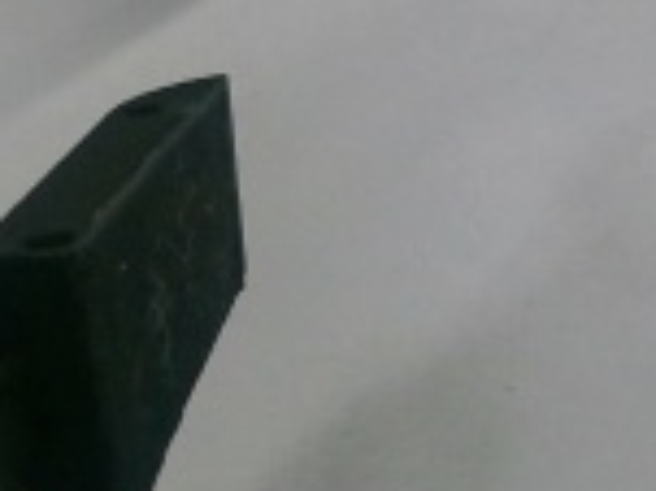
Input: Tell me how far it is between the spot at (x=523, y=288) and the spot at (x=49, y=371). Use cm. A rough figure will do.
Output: 9 centimetres
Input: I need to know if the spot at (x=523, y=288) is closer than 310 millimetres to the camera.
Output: yes
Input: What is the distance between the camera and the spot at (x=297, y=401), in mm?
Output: 148 millimetres
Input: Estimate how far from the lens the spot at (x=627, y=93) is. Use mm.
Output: 171 millimetres
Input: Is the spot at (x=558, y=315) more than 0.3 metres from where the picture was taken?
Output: no
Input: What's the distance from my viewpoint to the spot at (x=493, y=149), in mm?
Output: 167 millimetres
